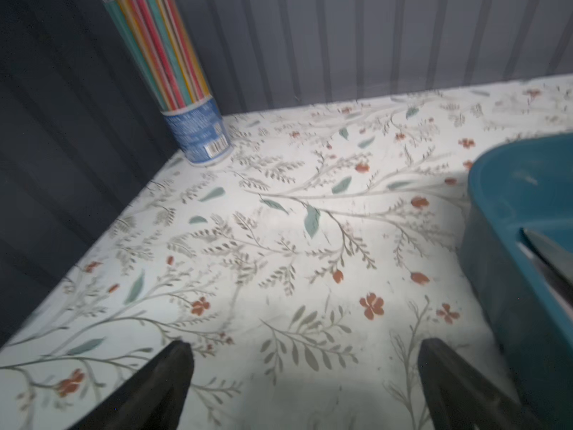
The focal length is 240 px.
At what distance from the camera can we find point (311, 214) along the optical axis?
232 millimetres

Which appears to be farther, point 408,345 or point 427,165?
point 427,165

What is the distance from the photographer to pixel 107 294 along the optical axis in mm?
220

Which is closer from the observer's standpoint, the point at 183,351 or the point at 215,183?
the point at 183,351

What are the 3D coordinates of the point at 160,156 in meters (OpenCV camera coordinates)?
(-0.217, -0.095, 0.432)

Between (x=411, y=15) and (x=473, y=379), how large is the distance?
43.3 cm

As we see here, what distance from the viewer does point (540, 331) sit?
0.085 metres

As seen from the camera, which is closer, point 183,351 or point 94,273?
point 183,351

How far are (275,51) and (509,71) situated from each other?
0.373 metres

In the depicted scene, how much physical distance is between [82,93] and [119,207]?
0.140 m

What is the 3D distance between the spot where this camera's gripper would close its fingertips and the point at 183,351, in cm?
4.5

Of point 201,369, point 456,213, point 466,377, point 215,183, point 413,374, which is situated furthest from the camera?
point 215,183

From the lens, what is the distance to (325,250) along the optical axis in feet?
0.653

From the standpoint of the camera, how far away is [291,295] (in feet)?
0.587

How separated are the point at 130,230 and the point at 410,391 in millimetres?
291

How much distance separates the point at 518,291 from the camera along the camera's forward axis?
0.095 meters

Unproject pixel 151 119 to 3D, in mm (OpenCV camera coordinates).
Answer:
(-224, -149, 417)

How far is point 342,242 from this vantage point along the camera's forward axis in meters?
0.201

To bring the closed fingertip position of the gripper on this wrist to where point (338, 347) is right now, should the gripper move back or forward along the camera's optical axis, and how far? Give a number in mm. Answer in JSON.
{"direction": "forward", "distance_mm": 52}

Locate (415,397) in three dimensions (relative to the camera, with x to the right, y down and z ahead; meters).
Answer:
(0.068, 0.090, 0.122)

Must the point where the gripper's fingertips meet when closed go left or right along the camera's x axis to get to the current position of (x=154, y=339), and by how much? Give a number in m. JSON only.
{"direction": "left", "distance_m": 0.101}

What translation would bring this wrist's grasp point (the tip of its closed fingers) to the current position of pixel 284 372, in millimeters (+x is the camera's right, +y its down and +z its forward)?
(-8, 39, 50)

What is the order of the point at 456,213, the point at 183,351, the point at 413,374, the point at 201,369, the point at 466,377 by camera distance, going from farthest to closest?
the point at 456,213, the point at 201,369, the point at 413,374, the point at 183,351, the point at 466,377

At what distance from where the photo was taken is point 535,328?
89mm

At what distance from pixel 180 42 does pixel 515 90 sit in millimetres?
426

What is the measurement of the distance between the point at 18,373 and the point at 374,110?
1.450ft

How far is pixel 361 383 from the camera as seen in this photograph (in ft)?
0.433
